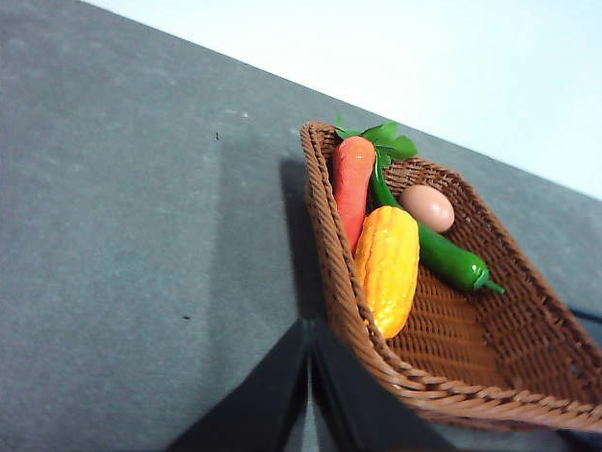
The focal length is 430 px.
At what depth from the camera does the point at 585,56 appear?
29.98 inches

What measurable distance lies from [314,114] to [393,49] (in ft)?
0.663

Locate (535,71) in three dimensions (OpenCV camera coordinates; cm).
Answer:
(41.9, -27.7, 77.5)

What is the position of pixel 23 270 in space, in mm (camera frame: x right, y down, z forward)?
(-157, 25, 251)

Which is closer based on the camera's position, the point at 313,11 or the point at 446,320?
the point at 446,320

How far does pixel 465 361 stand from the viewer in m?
0.321

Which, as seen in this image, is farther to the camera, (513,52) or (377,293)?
(513,52)

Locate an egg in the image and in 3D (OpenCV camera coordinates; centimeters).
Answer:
(427, 207), at (12.7, -1.8, 43.5)

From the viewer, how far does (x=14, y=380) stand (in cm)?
20.3

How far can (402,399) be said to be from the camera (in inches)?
8.07

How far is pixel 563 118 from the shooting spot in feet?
2.744

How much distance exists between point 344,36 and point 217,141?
370 millimetres

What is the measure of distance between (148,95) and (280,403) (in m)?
0.473

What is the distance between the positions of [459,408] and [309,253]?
0.608 feet

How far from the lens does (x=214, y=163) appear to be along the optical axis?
0.427 m

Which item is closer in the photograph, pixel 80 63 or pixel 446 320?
pixel 446 320

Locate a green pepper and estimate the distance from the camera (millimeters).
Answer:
(442, 255), 380 millimeters

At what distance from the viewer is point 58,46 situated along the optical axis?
1.623ft

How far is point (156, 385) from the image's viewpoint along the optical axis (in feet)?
0.746

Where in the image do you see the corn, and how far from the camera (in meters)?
[387,268], 0.292 meters
